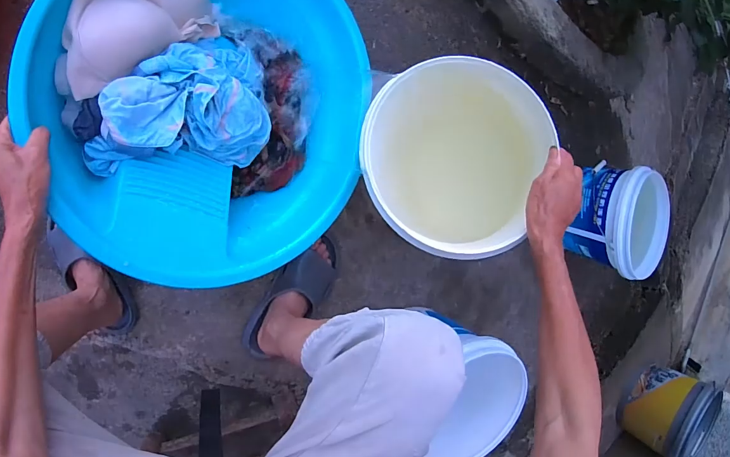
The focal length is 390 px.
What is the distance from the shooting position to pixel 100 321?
49.3 centimetres

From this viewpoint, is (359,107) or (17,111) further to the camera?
(359,107)

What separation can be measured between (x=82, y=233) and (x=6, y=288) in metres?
0.113

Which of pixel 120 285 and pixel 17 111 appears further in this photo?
pixel 120 285

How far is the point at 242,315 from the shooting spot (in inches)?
26.48

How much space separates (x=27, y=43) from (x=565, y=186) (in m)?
0.615

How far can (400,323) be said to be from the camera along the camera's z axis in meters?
0.335

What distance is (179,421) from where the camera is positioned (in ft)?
2.147

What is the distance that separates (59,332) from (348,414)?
388mm

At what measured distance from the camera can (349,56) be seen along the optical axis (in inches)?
21.90

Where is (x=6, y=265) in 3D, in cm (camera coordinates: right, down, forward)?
(-30.1, 2.7, 22.6)

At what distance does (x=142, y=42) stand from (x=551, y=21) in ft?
2.539

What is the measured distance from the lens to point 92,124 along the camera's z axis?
369 mm

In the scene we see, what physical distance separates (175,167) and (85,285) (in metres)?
0.259

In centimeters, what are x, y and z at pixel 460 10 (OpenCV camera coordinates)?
(22.5, -47.3, 74.3)

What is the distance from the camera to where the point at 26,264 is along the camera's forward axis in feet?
0.797

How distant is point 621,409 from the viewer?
3.868ft

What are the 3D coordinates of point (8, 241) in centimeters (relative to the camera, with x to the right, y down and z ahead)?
(-30.4, 0.6, 23.1)

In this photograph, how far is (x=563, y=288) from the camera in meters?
0.378

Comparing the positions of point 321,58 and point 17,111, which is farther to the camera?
point 321,58

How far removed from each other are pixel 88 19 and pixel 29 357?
0.374m
